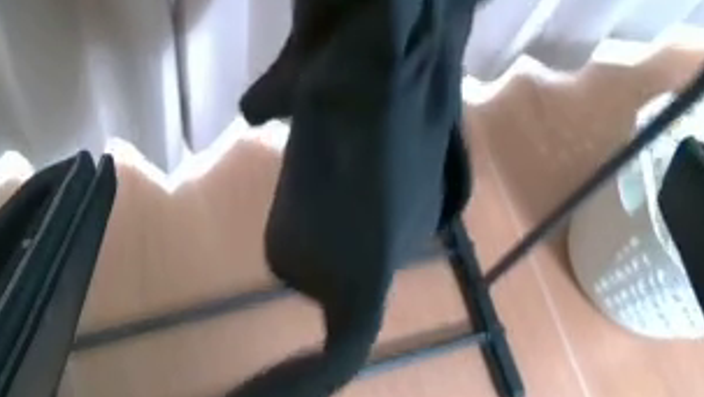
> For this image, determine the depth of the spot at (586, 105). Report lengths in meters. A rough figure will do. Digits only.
1.65
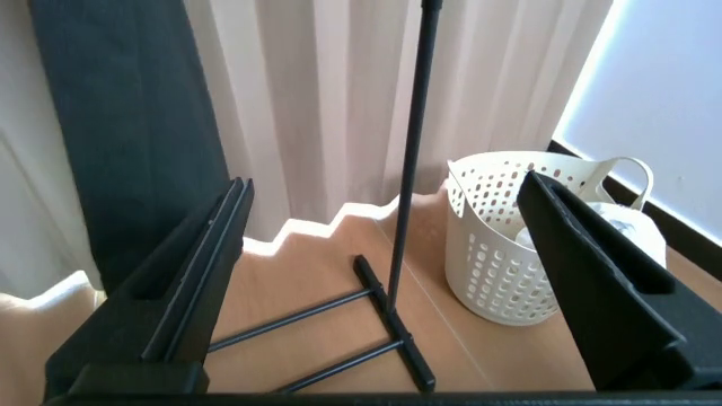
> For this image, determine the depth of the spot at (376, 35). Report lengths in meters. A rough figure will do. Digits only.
0.93
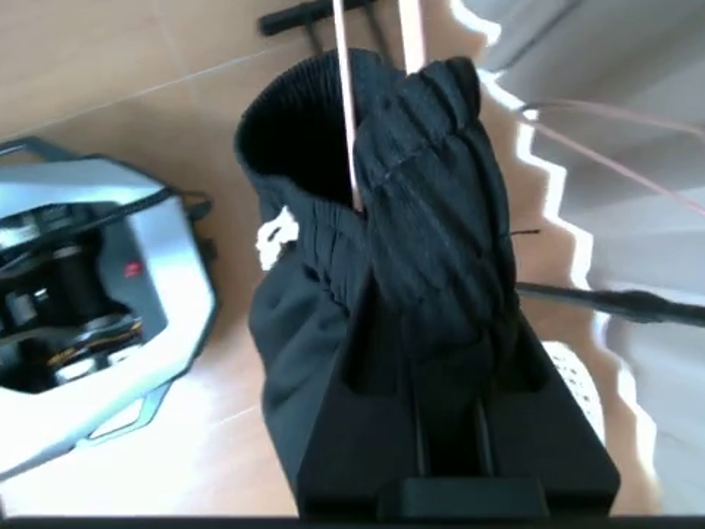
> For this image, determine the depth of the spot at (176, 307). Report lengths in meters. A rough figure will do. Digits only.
0.98
